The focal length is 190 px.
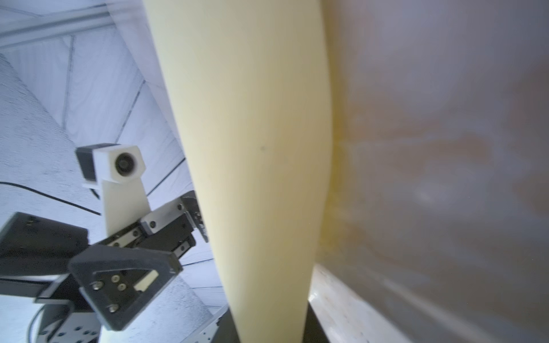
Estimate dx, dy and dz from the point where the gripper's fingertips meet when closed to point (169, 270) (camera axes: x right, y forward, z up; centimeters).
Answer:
(-6.8, 3.2, -0.4)

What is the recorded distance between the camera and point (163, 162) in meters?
0.601

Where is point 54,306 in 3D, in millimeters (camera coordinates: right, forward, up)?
(-219, 193, -117)

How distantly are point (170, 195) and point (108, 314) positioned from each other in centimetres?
55.9

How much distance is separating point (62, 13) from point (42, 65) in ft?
0.412

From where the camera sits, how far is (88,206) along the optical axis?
1.778 feet

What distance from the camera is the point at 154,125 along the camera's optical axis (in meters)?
0.555

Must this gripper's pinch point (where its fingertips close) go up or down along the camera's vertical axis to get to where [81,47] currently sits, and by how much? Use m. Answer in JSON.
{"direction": "up", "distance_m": 0.336}

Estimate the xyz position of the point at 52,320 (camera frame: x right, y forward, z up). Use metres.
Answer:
(-0.222, 0.195, -0.132)

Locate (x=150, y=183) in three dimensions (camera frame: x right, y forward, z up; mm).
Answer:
(-382, 608, -9)

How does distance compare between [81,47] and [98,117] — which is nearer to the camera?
[81,47]

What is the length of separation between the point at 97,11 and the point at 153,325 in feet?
3.000

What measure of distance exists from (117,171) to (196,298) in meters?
0.835

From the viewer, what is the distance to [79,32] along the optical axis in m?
0.431

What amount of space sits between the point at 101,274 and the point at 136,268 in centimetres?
2.8

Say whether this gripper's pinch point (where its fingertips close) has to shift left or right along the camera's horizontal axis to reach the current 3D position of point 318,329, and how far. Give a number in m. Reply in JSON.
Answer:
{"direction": "right", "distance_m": 0.017}

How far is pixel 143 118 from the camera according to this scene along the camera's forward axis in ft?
1.767

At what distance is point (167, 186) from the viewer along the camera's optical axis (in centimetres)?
63.2

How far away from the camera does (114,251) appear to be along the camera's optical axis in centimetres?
13.6

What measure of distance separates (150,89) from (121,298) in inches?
21.23

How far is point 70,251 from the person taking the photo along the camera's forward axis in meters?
0.193

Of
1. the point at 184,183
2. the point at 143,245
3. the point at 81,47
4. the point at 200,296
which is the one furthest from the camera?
the point at 200,296

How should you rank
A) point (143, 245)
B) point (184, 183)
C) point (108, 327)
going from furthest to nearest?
point (184, 183)
point (143, 245)
point (108, 327)

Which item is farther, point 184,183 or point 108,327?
point 184,183

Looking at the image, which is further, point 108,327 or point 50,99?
point 50,99

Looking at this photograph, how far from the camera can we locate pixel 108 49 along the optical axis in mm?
463

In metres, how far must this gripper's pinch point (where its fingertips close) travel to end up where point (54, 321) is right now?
0.258
